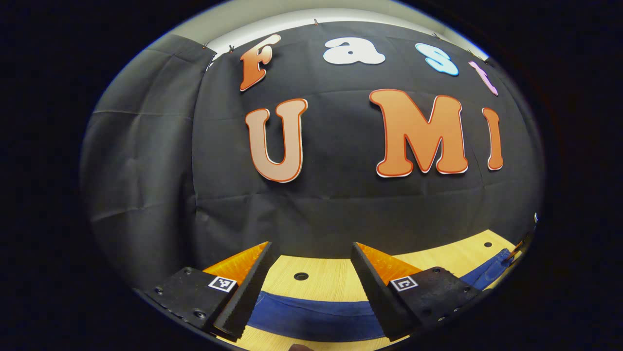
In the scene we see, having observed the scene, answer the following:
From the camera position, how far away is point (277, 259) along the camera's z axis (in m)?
0.625

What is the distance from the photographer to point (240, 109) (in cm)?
54.4

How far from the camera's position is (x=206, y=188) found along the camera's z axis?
0.537 metres

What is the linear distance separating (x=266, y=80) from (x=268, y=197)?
532 millimetres

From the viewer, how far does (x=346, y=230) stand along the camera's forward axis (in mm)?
530

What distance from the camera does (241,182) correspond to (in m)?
0.579

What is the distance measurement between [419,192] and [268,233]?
2.017ft

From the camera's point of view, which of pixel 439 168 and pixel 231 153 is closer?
pixel 439 168

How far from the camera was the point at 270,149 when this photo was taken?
531 mm

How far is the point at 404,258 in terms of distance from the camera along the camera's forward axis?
20.79 inches

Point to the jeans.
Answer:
[316, 317]

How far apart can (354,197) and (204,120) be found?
68.9cm

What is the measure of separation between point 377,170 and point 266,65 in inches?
25.31

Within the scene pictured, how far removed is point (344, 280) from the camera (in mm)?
459

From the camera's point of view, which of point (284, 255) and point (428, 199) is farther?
point (284, 255)

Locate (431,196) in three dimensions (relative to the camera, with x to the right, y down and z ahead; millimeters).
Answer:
(428, 69, 435)

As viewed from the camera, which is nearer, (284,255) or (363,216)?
(363,216)

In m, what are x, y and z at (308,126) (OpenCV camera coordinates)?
(-0.010, -0.188, 0.466)
